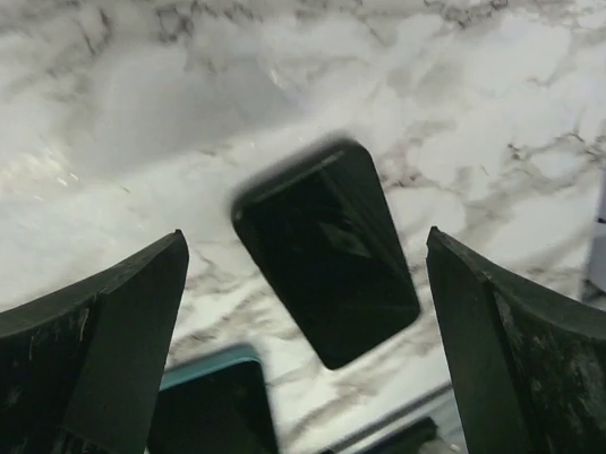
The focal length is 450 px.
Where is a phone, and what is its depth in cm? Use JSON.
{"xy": [313, 222], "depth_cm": 21.8}
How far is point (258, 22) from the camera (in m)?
0.17
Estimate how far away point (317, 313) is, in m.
0.25
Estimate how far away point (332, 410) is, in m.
0.31
